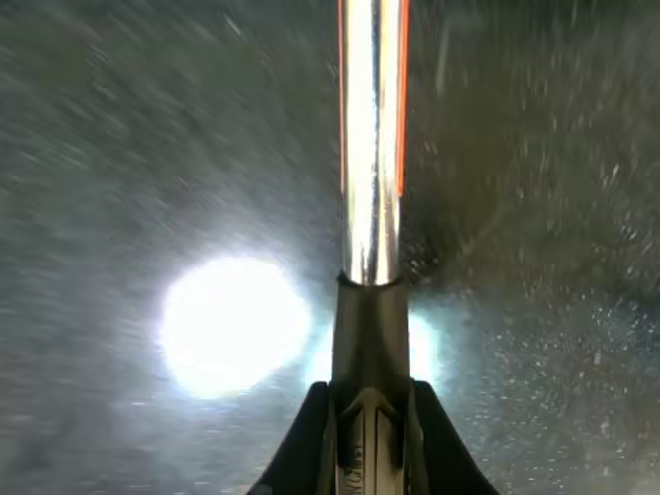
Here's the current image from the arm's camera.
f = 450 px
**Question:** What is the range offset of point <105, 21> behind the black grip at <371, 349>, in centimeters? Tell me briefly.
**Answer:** Roughly 7.7 centimeters farther from the camera.

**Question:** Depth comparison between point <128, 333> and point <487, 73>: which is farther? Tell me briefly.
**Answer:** I'd go with point <128, 333>.

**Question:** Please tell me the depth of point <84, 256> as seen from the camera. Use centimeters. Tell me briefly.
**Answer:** I'd say 17.1 centimeters.

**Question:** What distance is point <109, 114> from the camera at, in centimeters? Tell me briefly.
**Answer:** That's 16.4 centimeters.

